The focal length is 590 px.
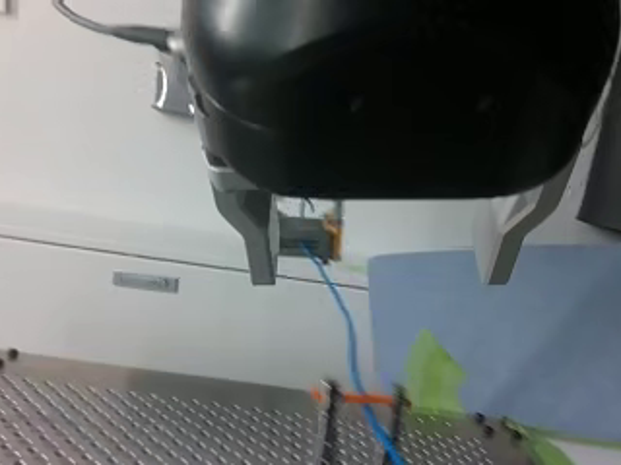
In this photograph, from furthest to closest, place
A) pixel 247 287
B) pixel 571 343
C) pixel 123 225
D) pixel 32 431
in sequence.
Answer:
pixel 123 225 > pixel 247 287 > pixel 571 343 > pixel 32 431

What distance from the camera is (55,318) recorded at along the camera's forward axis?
1.078m

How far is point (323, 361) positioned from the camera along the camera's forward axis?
1085mm

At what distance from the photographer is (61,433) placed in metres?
0.485

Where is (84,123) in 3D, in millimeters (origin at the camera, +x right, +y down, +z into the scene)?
(-475, -230, 1272)

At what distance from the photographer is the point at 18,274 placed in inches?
42.10

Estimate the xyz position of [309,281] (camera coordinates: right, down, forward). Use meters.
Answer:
(-0.002, 0.091, 1.073)

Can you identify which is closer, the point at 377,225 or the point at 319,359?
the point at 319,359

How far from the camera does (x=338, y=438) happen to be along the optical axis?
0.538 metres

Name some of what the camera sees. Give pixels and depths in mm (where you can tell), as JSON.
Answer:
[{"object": "connector", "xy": [307, 235], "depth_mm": 419}, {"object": "orange clip", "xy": [356, 398]}, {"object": "blue cable", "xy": [352, 336]}]

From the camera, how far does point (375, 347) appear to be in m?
0.922

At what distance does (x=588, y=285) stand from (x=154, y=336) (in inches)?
30.38

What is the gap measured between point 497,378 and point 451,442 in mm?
309

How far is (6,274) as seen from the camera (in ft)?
3.509

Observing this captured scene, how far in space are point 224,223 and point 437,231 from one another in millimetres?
461

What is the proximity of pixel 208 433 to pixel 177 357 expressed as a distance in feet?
1.939

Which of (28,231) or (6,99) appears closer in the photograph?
(28,231)

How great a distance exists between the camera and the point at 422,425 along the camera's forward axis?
0.593m
